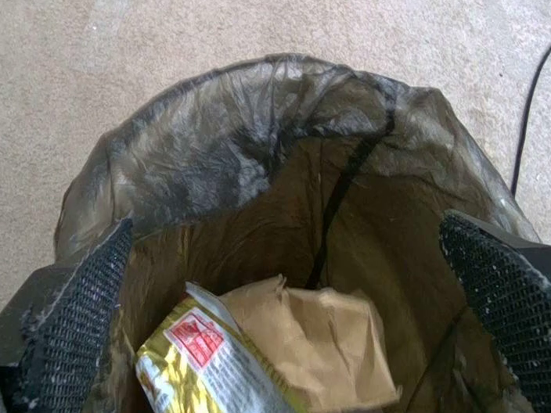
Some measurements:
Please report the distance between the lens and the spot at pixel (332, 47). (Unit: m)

0.644

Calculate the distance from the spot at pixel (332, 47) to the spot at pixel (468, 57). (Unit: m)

0.278

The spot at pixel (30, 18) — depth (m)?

0.509

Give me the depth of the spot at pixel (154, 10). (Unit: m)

0.576

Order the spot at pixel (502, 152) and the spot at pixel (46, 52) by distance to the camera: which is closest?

spot at pixel (46, 52)

